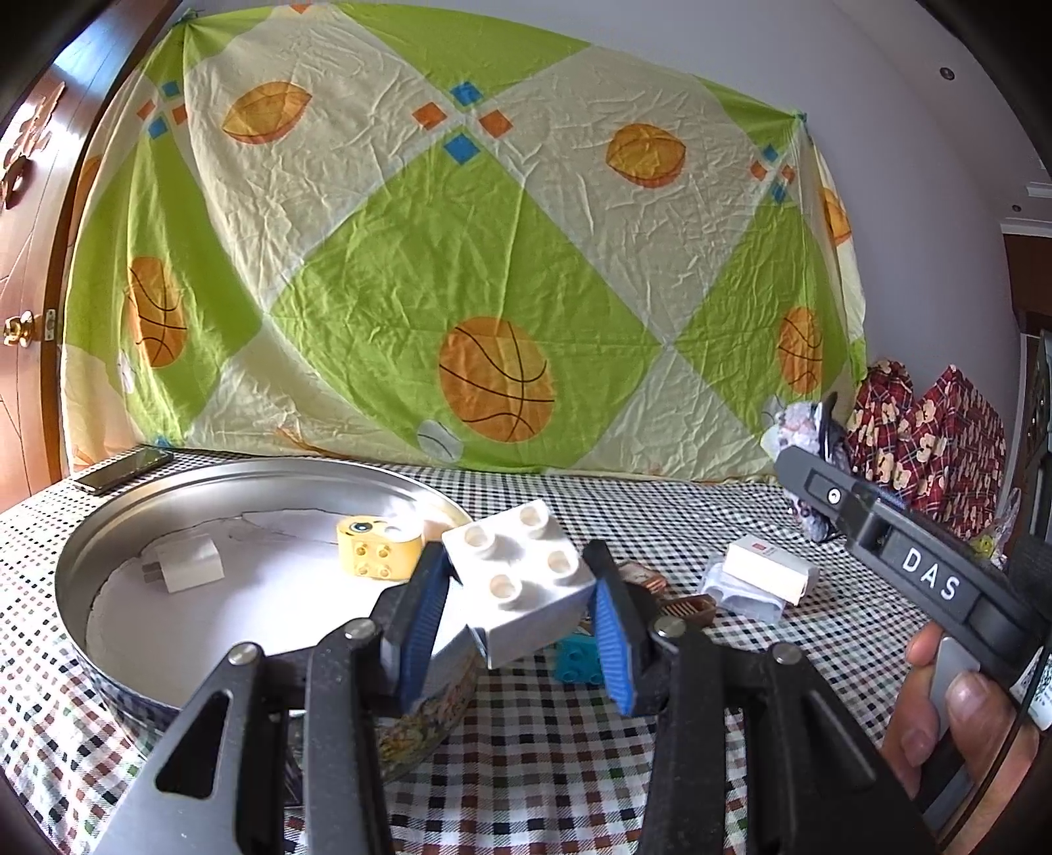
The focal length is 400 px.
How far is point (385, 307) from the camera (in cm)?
45.6
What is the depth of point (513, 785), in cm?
13.0
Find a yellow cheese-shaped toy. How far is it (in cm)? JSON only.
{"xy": [378, 547], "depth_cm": 25.9}
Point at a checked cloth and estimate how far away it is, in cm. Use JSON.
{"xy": [542, 767], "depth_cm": 14.0}
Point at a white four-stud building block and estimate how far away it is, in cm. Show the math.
Location: (527, 583)
Opposite edges: (468, 601), (579, 555)
Span in the image = sqrt((579 - 468)**2 + (601 - 555)**2) = 120 px
Actual span ~ 3.0 cm
Distance from the camera = focal length * actual span / span in the image = 400 * 3.0 / 120 = 10.0 cm
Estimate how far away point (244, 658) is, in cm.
6.2
